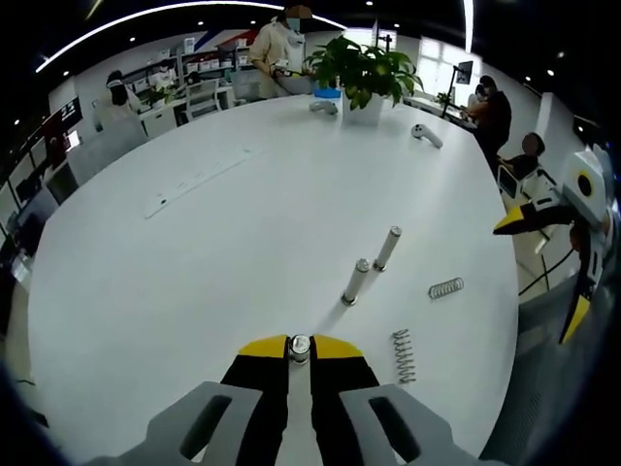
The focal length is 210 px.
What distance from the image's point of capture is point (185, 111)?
6.633ft

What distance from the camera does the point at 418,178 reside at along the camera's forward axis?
374mm

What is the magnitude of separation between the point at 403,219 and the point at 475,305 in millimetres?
164

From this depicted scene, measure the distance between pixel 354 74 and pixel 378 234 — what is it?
53.1 cm

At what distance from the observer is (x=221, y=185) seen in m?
0.330

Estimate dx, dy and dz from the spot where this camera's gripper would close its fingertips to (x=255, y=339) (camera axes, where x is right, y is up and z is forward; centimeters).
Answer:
(-4.8, -2.9, 5.1)

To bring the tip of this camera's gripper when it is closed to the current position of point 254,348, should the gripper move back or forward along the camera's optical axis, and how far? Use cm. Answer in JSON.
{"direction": "back", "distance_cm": 3.1}

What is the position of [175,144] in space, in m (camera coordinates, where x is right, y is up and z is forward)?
(-0.426, 0.321, 0.520)

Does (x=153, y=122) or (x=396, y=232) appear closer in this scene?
(x=396, y=232)

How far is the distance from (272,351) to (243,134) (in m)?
0.589

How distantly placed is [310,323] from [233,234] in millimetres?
148

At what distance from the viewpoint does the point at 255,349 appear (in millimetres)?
84

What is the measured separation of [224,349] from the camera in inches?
6.17

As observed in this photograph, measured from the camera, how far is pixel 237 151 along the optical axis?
42.9 cm

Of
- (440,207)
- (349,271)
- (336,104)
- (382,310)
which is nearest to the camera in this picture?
(382,310)

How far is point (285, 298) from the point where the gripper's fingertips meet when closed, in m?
0.083

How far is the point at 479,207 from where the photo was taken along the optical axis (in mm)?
323

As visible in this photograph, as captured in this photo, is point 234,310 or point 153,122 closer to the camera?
point 234,310

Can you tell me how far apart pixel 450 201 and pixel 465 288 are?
20.6 centimetres

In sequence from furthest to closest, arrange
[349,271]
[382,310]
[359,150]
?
[359,150] → [349,271] → [382,310]

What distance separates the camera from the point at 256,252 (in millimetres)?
233

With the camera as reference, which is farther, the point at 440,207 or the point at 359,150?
the point at 359,150

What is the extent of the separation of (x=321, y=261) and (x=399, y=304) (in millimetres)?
97

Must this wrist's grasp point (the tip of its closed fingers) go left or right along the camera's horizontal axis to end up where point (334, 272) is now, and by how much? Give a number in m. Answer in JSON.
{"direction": "right", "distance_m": 0.028}

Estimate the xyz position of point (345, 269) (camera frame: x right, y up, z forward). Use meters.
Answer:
(0.045, -0.030, 0.220)

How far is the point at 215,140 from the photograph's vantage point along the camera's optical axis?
1.644ft

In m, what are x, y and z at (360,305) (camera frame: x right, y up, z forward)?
(0.055, -0.063, 0.191)
